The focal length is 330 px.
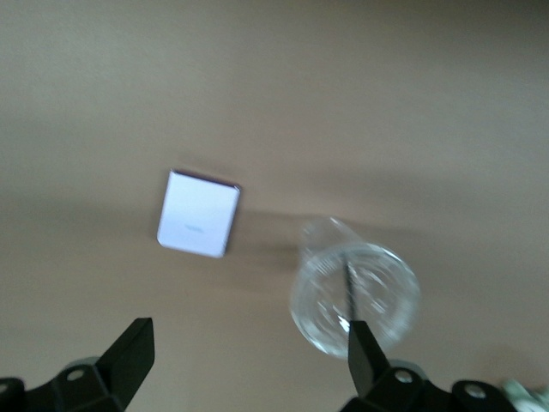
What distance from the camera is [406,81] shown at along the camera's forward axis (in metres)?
0.36

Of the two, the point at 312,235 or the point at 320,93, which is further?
the point at 312,235

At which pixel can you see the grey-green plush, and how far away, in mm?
[527,390], 470 mm

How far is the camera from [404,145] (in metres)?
0.38

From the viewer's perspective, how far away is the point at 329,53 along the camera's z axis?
347mm

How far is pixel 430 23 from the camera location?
0.34 metres

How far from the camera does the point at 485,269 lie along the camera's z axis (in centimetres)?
42.0

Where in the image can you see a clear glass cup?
(355,287)

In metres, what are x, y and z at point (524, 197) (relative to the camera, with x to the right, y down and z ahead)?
(0.300, -0.011, 0.398)

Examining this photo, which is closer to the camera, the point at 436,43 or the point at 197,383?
the point at 436,43

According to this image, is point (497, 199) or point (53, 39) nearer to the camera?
point (53, 39)

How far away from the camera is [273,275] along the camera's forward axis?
0.41m

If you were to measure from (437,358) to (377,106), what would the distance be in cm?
34.7

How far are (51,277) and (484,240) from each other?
531 millimetres

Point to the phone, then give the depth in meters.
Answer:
[198,214], 0.372 meters

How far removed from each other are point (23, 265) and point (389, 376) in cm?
44.0

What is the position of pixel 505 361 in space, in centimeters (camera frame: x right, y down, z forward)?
(31.9, 21.5, 45.8)

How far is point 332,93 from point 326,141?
0.165 ft

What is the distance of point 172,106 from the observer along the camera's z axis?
35.3 cm

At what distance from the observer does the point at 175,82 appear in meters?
0.35
